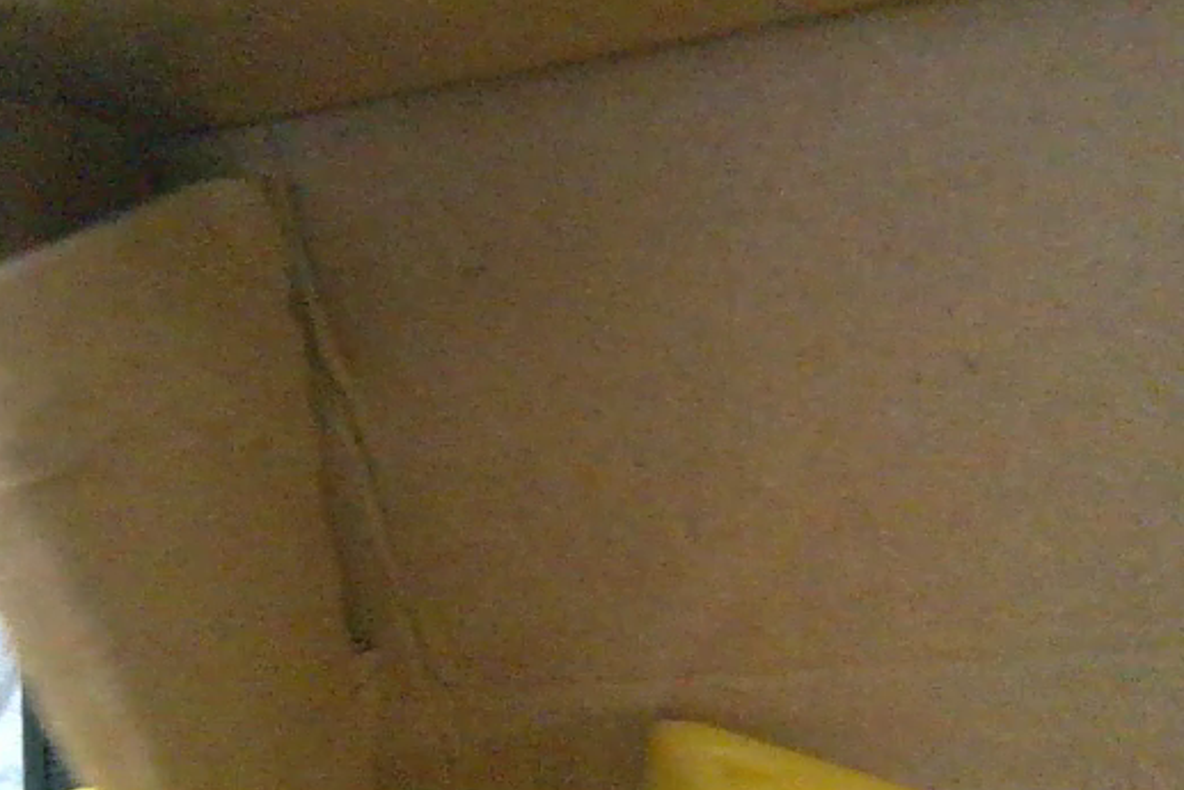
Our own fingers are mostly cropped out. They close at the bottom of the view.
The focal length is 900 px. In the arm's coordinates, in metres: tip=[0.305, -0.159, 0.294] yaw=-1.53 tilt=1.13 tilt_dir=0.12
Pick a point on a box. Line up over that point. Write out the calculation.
Box: at (468, 333)
Spot straight below the gripper: (481, 777)
Offset right in the image ≈ 0.005 m
Offset up in the image ≈ 0.028 m
Image right, in the arm's axes = (cos(yaw), sin(yaw)) = (cos(-1.53), sin(-1.53)) = (0.041, -0.999)
Image up, in the arm's axes = (-sin(yaw), cos(yaw)) = (0.999, 0.041)
Move = offset right × image right + offset up × image up = 0.005 × (0.041, -0.999) + 0.028 × (0.999, 0.041) = (0.028, -0.004) m
New position = tip + move = (0.305, -0.159) + (0.028, -0.004) = (0.333, -0.163) m
Length of the move = √(0.028² + (-0.004)²) = 0.028 m
Lined up already (within 0.02 m)? 0.028 ≥ 0.02, so no
